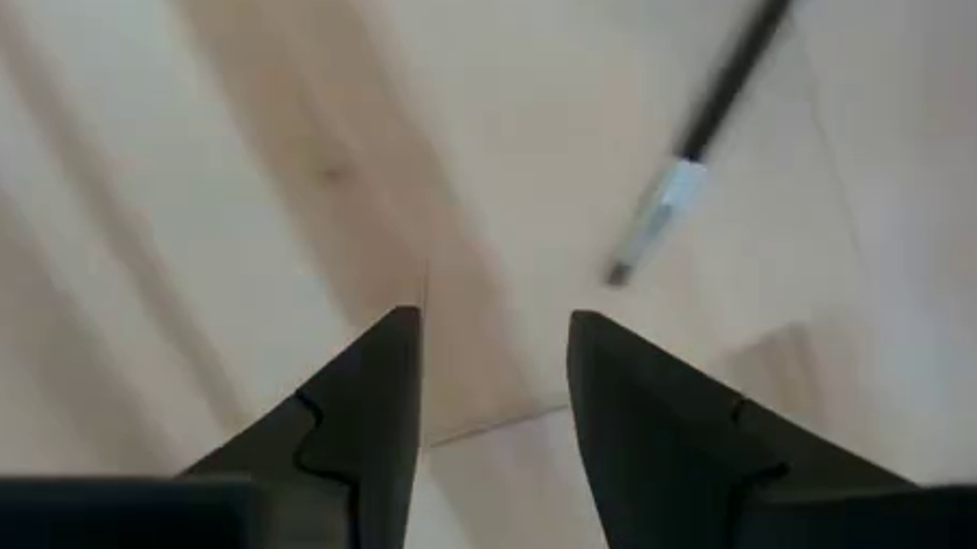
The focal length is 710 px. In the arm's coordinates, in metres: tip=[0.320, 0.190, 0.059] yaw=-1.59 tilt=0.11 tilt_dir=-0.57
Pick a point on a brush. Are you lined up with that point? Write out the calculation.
Brush: at (744, 52)
Where the gripper would land: (456, 214)
Gap right in the image ≈ 0.070 m
Gap up in the image ≈ 0.040 m
Image right, in the arm's axes = (cos(yaw), sin(yaw)) = (cos(-1.59), sin(-1.59)) = (-0.019, -1.000)
Image up, in the arm's axes = (-sin(yaw), cos(yaw)) = (1.000, -0.019)
Move = gap right × image right + gap up × image up = 0.070 × (-0.019, -1.000) + 0.040 × (1.000, -0.019) = (0.039, -0.071) m
Target = tip + move = (0.320, 0.190) + (0.039, -0.071) = (0.359, 0.119) m
Distance to move = √(0.039² + (-0.071)²) = 0.081 m
Lined up (within 0.02 m)? 0.081 ≥ 0.02, so no
